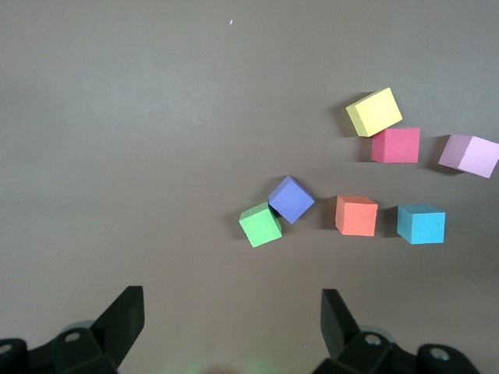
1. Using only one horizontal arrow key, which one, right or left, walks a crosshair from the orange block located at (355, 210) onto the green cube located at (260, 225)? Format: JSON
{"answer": "left"}
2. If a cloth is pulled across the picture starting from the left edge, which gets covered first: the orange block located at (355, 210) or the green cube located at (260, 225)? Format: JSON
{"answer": "the green cube"}
